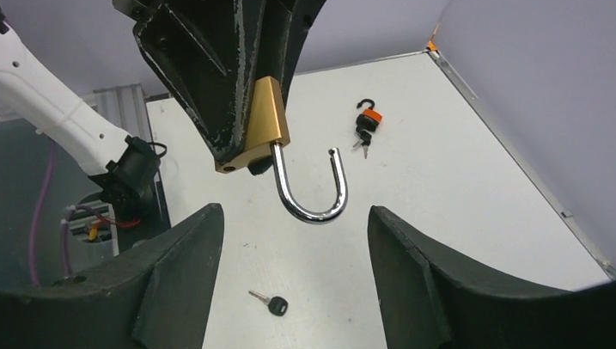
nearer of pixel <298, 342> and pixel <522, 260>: Pixel <298, 342>.
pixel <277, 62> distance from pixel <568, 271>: 73 cm.
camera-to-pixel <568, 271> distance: 67 cm.
